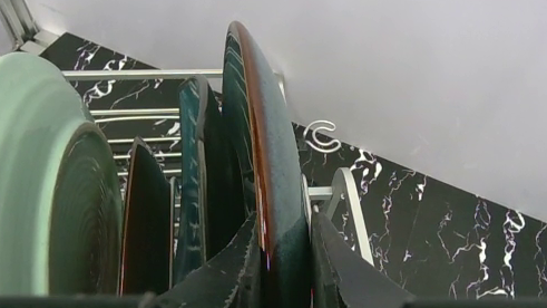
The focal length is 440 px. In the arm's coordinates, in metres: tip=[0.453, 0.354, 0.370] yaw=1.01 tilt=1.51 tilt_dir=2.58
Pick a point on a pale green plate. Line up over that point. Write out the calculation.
Pale green plate: pixel (27, 222)
Where the gripper would land: (287, 223)
Error right in the image ~ -0.090 m
Error up in the image ~ 0.000 m
Image right, in the arm's axes = (cos(yaw), sin(yaw)) = (cos(1.01), sin(1.01)) = (0.532, 0.847)
Image up, in the arm's axes = (-sin(yaw), cos(yaw)) = (-0.847, 0.532)
Move = error right * image right + error up * image up = -0.090 * (0.532, 0.847) + 0.000 * (-0.847, 0.532) = (-0.048, -0.076) m
New position = tip + move = (0.453, 0.354) + (-0.048, -0.076) = (0.405, 0.278) m
Length of the move = sqrt((-0.048)**2 + (-0.076)**2) = 0.090 m
Lined up before the move (within 0.02 m)? 0.090 >= 0.02, so no
